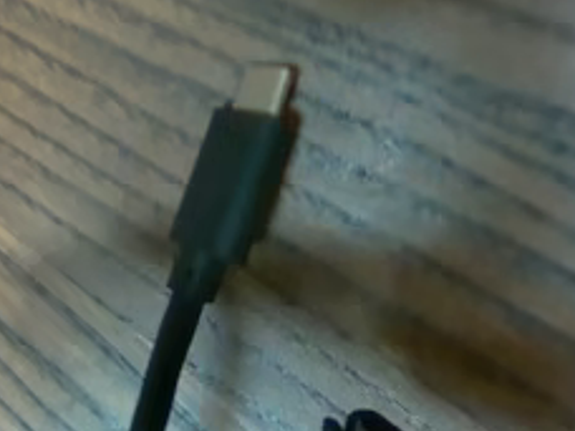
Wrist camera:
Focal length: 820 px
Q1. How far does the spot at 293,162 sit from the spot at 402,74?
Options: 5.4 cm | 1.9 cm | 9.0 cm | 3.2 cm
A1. 1.9 cm

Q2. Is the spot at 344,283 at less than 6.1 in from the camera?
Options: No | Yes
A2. Yes

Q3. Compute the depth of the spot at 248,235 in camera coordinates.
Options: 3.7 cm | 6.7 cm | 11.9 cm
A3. 11.9 cm

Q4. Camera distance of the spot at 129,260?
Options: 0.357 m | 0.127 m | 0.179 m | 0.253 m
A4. 0.127 m

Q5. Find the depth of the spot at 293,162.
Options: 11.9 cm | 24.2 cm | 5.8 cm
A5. 11.9 cm

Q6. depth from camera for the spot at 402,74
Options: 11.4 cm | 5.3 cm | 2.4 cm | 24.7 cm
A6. 11.4 cm

